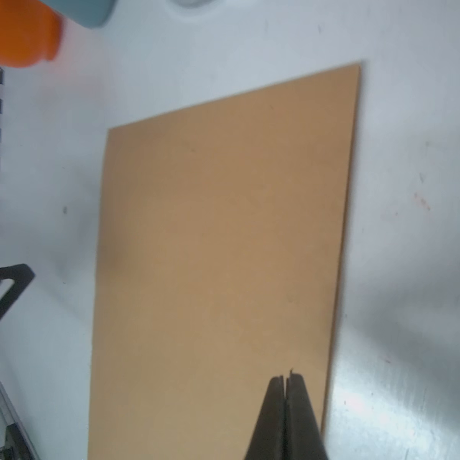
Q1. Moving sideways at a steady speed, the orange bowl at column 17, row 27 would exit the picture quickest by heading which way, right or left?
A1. Left.

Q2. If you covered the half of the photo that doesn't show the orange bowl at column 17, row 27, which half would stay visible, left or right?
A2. Left.

